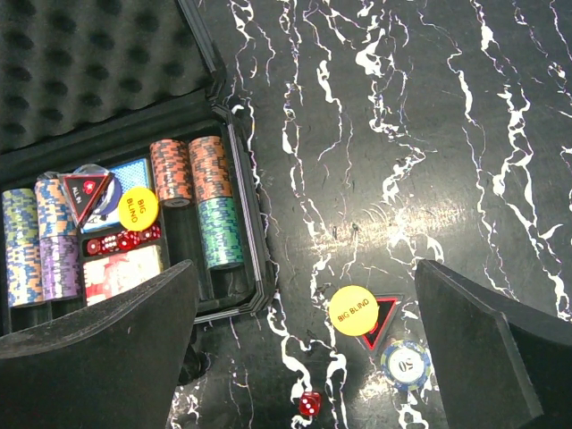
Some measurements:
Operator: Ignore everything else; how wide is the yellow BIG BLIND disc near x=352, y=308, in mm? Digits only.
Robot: 48
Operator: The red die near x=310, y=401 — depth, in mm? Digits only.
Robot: 374
